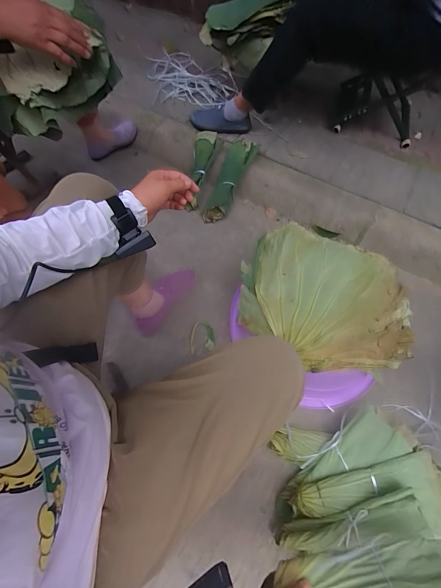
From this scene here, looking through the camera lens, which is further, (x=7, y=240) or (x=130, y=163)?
(x=130, y=163)

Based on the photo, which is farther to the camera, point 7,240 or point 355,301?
point 355,301

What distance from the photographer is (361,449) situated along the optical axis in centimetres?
66.8

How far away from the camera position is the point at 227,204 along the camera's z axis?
109.0cm

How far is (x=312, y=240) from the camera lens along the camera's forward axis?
77.5cm

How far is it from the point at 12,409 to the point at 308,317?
1.818 ft

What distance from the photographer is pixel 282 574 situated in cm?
43.5

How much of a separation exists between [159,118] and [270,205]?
0.695 meters

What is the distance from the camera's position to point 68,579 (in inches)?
11.82

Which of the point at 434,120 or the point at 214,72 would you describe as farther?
the point at 214,72

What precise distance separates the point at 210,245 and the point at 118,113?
889 mm

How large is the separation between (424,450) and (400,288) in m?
0.393

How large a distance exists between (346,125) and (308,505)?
1362 mm

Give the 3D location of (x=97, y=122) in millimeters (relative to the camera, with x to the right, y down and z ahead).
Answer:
(-521, -739, 1159)

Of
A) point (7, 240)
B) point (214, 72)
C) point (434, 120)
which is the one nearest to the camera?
point (7, 240)

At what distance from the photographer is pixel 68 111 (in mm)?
722

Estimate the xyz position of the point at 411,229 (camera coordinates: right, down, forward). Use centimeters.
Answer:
(69.4, -23.7, 94.9)

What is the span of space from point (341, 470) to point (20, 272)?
749mm

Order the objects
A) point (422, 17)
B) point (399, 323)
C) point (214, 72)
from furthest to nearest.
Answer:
point (214, 72) → point (422, 17) → point (399, 323)

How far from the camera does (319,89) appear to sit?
47.33 inches

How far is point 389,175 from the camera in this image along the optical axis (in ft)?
3.570

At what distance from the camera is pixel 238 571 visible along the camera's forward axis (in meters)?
0.669

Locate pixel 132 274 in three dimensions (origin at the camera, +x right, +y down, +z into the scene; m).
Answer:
(-0.201, -0.049, 0.654)
